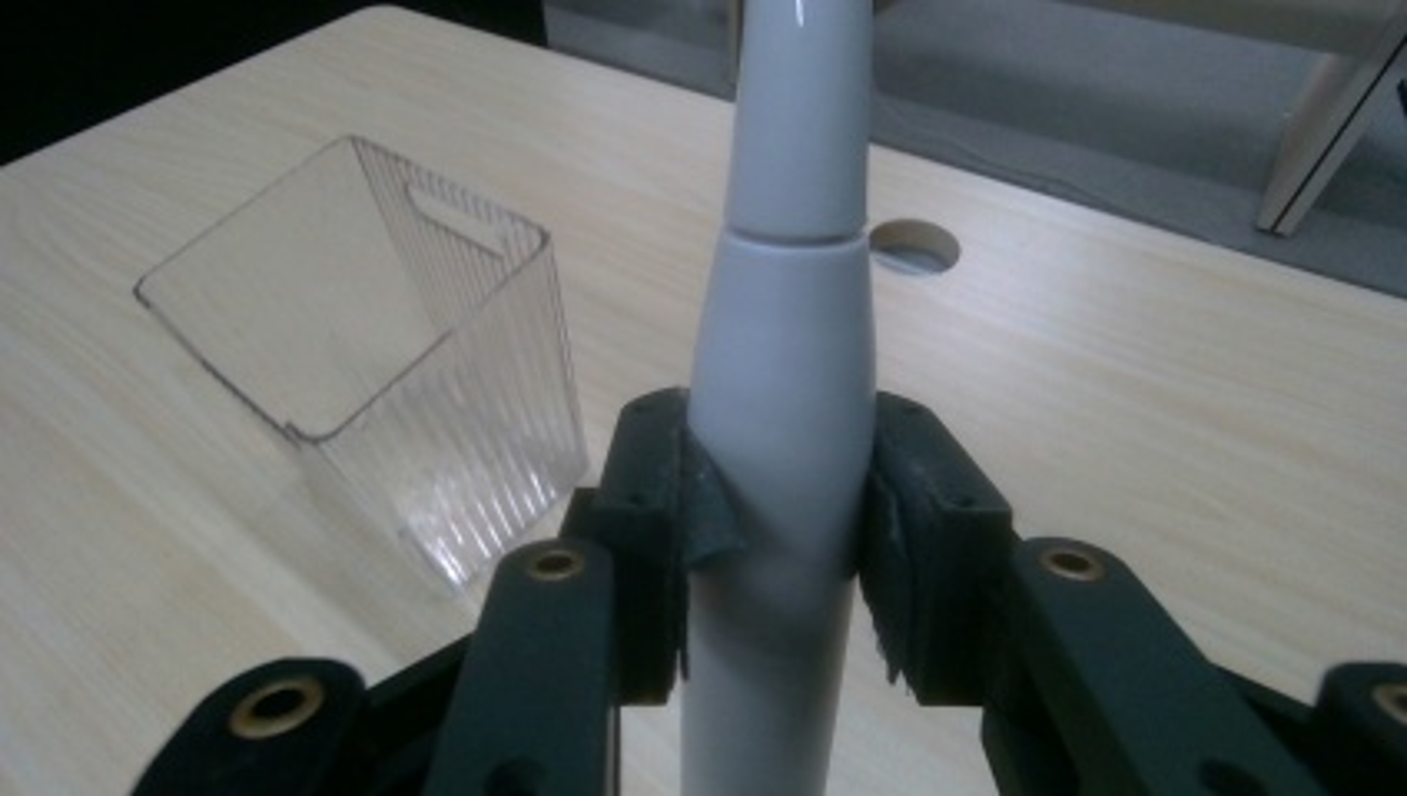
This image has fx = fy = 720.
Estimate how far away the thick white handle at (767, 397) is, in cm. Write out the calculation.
True span ~ 2.2 cm
Edges: (691, 396), (874, 400)
Span in the image = sqrt((874 - 691)**2 + (400 - 396)**2) = 183 px
Distance from the camera = focal length * true span / span in the image = 720 * 2.2 / 183 = 8.7 cm
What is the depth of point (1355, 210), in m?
1.431
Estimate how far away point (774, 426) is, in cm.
8.3
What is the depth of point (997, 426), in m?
0.315
